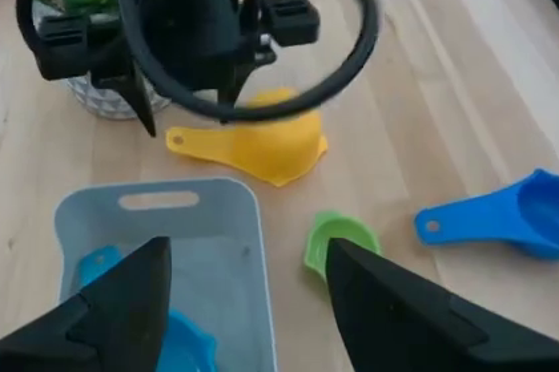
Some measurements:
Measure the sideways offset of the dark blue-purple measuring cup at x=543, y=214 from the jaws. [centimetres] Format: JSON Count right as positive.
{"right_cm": 25.6}
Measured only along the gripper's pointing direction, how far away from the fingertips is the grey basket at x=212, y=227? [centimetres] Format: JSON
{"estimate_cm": 21.4}
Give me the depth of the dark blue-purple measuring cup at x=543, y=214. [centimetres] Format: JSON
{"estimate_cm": 34.8}
